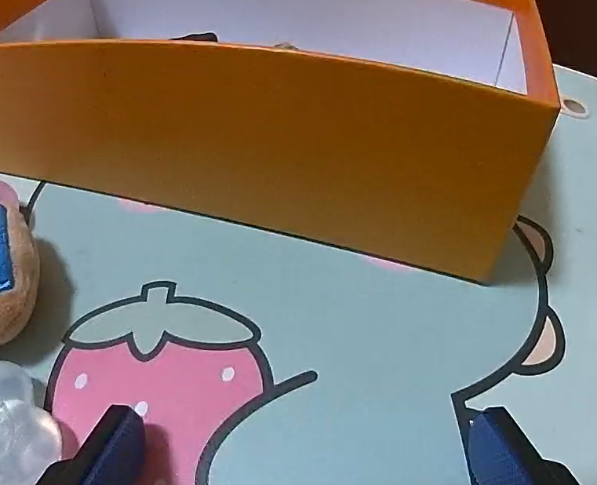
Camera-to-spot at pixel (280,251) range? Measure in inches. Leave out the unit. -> 6
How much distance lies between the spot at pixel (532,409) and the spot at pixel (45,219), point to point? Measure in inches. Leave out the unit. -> 7
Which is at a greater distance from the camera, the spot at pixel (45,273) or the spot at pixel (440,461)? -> spot at pixel (45,273)
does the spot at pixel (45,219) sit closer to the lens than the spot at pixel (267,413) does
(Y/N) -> N.
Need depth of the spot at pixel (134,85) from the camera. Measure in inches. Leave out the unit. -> 5
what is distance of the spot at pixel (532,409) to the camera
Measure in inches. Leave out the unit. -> 5
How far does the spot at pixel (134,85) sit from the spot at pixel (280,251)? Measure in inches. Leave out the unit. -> 3
